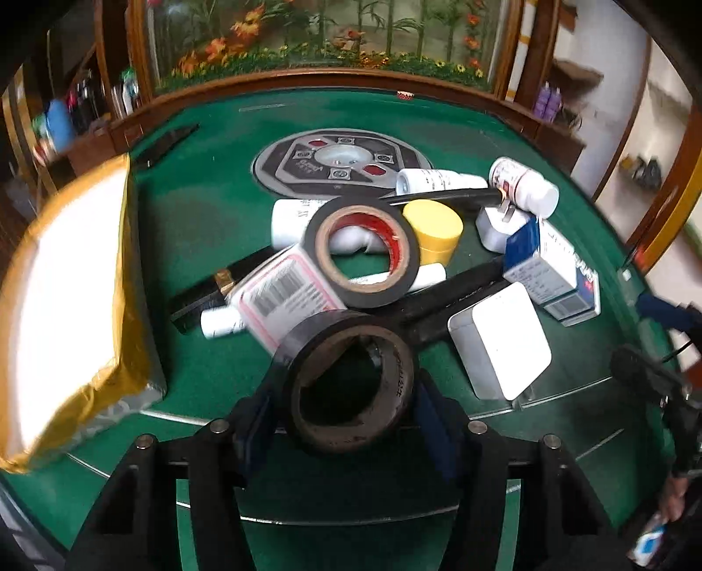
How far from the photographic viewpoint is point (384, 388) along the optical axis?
0.118 m

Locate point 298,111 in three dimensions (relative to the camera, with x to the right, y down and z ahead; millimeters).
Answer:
(-80, -323, 365)

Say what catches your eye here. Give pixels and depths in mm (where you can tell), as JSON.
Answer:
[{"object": "yellow padded envelope", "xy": [66, 286]}, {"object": "yellow cap", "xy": [435, 229], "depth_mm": 150}, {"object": "pink-labelled box", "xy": [285, 299], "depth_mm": 103}, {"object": "white charger", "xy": [505, 338], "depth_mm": 111}, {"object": "black tape roll", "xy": [351, 378], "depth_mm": 128}, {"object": "blue-and-white medicine box", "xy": [553, 272], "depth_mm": 123}]

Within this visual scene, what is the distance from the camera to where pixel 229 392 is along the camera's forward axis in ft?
0.397

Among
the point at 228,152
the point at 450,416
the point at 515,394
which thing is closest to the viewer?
the point at 450,416

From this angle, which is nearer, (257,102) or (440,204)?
(440,204)

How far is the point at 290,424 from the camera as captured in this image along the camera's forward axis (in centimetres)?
8.7

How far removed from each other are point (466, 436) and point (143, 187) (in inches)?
14.59

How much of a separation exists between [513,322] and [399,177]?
146 mm

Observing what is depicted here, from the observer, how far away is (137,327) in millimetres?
100

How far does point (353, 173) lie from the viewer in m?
0.237

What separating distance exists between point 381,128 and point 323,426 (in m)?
0.376

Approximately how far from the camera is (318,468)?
104 mm

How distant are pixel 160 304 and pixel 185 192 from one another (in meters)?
0.141

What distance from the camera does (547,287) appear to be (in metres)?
0.134

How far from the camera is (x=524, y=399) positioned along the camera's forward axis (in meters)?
0.123

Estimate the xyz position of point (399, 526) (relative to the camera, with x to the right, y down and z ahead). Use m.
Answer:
(0.024, 0.100, 0.088)

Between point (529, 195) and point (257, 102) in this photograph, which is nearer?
point (529, 195)
